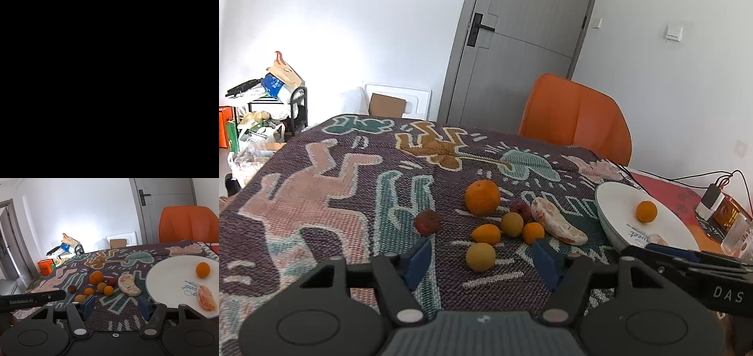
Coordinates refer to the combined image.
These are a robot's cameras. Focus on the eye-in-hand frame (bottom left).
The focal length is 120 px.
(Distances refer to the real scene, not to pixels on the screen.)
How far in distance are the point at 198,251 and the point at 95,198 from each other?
164.8 centimetres

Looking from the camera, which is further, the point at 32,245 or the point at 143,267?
the point at 32,245

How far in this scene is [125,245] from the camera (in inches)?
68.10

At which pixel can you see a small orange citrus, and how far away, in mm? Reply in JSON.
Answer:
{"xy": [202, 270], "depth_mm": 214}

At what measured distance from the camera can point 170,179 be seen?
44.12 inches

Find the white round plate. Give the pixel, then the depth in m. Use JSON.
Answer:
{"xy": [168, 273], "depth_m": 0.264}

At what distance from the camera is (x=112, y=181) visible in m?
1.36

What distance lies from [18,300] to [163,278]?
0.28 m

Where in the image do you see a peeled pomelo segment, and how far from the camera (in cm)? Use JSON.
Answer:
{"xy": [207, 300], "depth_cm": 15.1}

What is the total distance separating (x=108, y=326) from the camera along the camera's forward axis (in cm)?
20.3

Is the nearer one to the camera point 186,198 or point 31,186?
point 186,198

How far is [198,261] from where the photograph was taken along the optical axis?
0.25 meters

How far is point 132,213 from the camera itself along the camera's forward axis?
1527 mm

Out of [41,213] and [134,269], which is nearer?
[134,269]

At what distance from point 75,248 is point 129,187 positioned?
1.23m

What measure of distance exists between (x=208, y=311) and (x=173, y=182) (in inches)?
66.88

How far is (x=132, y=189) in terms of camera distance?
4.431 ft

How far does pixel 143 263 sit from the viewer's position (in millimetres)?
374

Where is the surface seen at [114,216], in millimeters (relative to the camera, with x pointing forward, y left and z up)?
(1627, -70, 728)

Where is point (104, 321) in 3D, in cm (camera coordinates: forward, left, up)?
(21.7, 1.1, -10.7)
